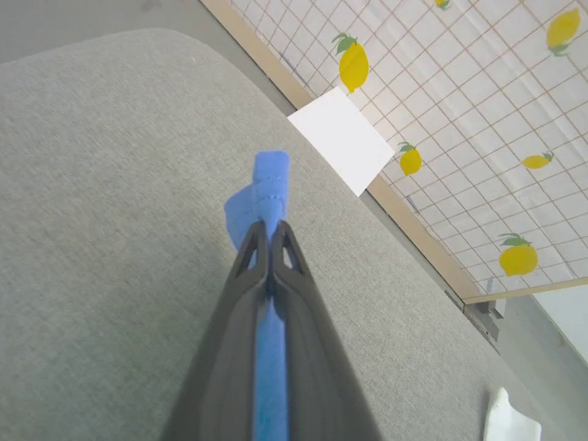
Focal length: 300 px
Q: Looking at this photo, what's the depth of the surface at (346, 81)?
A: I'd estimate 745 mm.
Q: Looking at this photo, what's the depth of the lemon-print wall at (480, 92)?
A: I'd estimate 615 mm.
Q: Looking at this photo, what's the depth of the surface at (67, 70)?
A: I'd estimate 208 mm.
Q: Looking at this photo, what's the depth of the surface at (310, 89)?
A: I'd estimate 809 mm.
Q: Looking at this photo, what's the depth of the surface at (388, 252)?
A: I'd estimate 318 mm.
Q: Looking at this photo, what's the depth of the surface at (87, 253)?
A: I'd estimate 169 mm.
